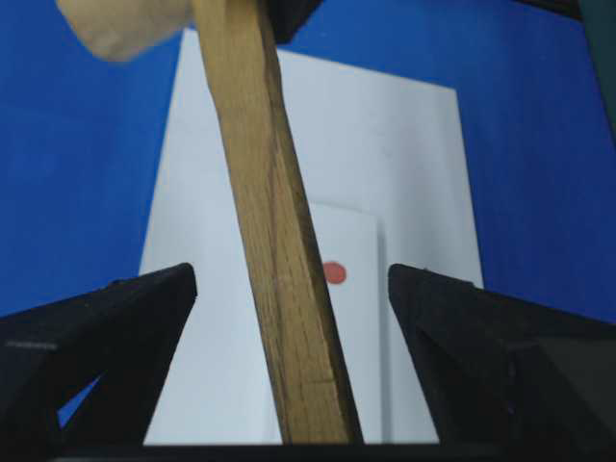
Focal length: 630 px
Which is farther from the spot the photo was taken from, the surface at (562, 14) or the surface at (539, 241)? surface at (562, 14)
Is the surface at (16, 299) nearer to the camera than the surface at (436, 37), or the other way round? surface at (16, 299)
Estimate the camera's range to the surface at (201, 372). I need it in mm. Leave out the unit. 318
Estimate the camera's range to the surface at (198, 125). I need it in mm. Leave out the unit. 397
From the camera, how far is the surface at (520, 275) (mm)? Leave out the unit. 396
